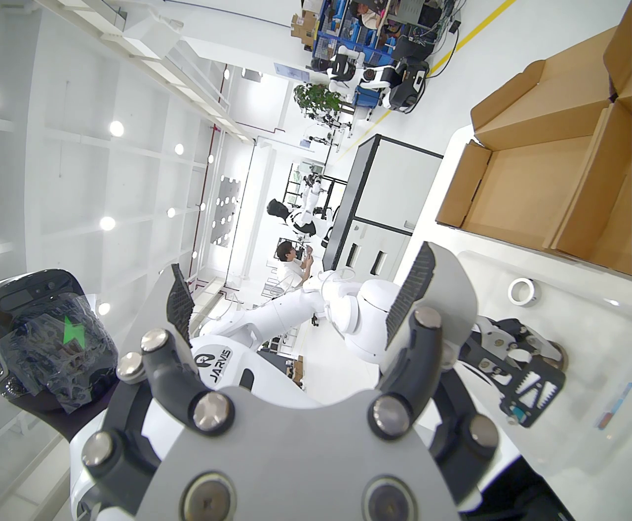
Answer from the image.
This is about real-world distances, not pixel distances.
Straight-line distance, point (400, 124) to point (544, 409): 4.13 m.
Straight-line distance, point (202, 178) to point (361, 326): 6.55 m.
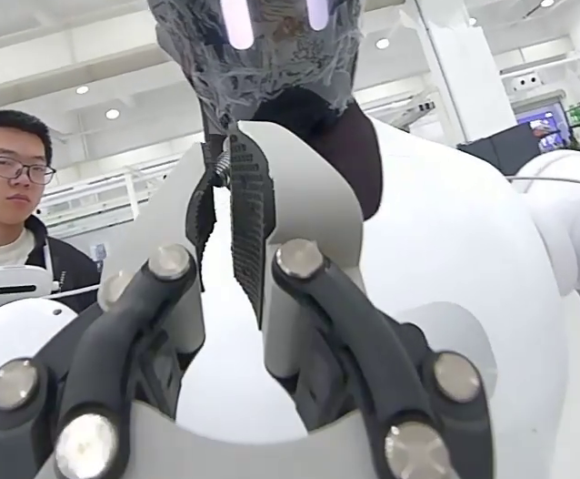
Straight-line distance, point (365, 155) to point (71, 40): 4.62 m.
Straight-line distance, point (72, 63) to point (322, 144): 4.48 m.
